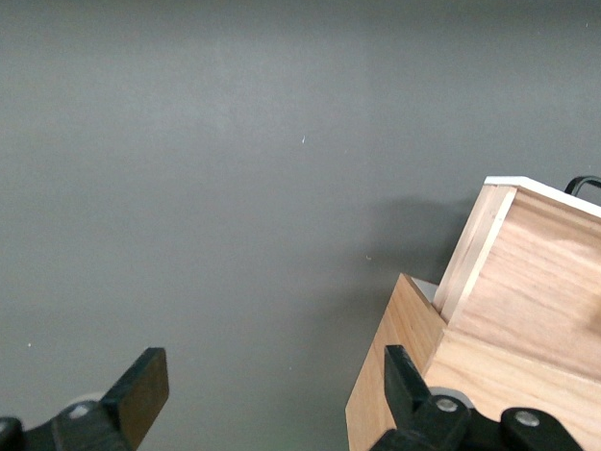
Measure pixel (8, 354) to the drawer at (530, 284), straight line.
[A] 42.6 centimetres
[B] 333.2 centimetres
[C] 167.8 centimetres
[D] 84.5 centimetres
[D] 84.5 centimetres
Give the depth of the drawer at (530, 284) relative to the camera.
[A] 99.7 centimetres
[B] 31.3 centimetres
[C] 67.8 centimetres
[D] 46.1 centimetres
[D] 46.1 centimetres
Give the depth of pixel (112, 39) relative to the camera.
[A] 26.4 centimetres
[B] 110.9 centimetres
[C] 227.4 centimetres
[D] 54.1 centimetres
[D] 54.1 centimetres
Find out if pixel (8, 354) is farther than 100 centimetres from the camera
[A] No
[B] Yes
[A] No
